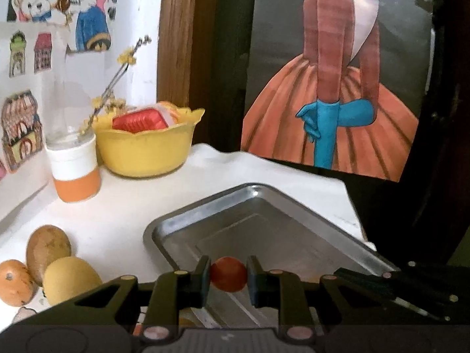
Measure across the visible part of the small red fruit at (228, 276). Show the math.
Actual size ≈ 2.1 cm
Edge pixels: (228, 257), (228, 292)
Apparent size = 292 - 257 = 35 px
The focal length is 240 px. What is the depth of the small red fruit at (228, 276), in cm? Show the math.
Distance = focal length × actual size / apparent size = 240 × 2.1 / 35 = 14.4 cm
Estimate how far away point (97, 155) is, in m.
0.412
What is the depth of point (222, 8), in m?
0.542
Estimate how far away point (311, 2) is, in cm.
49.4
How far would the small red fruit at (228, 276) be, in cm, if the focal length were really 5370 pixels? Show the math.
Distance = focal length × actual size / apparent size = 5370 × 2.1 / 35 = 322.2 cm
